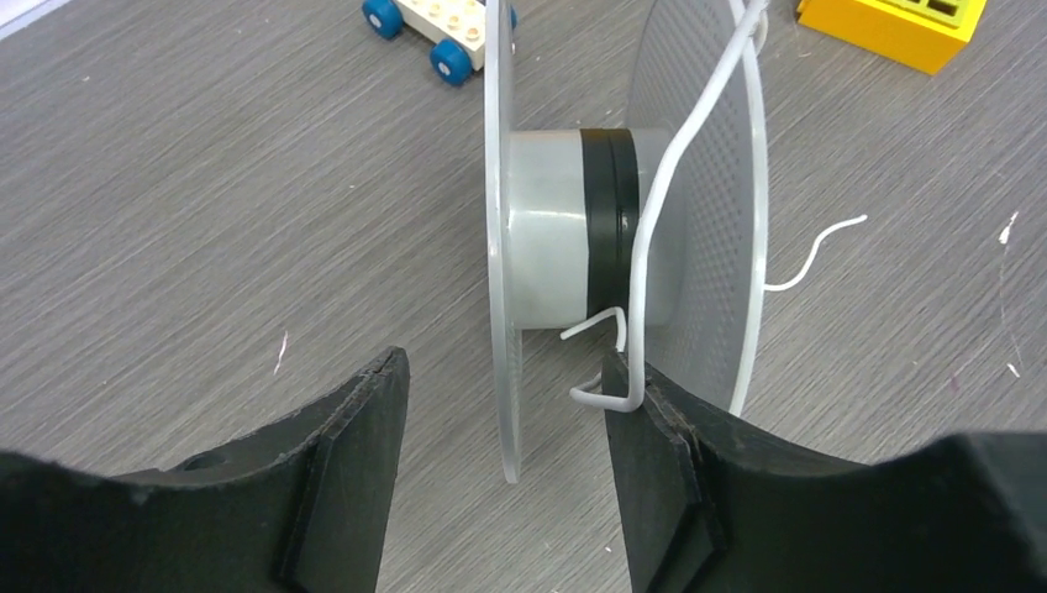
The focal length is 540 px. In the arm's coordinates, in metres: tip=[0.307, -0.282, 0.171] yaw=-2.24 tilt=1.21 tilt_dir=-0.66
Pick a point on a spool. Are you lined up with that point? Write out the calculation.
Spool: at (556, 236)
Where the gripper would land if lowered vertically: (511, 363)
Error right in the picture ≈ 0.013 m
Error up in the picture ≈ 0.046 m
Picture right, in the arm's axes = (cos(yaw), sin(yaw)) = (cos(-2.24), sin(-2.24)) = (-0.620, -0.784)
Picture up, in the arm's axes = (-sin(yaw), cos(yaw)) = (0.784, -0.620)
Move = error right × picture right + error up × picture up = 0.013 × (-0.620, -0.784) + 0.046 × (0.784, -0.620) = (0.028, -0.039) m
Goal = tip + move = (0.307, -0.282) + (0.028, -0.039) = (0.335, -0.321) m
Length of the move = √(0.028² + (-0.039)²) = 0.048 m
Lined up (within 0.02 m)? 0.048 ≥ 0.02, so no
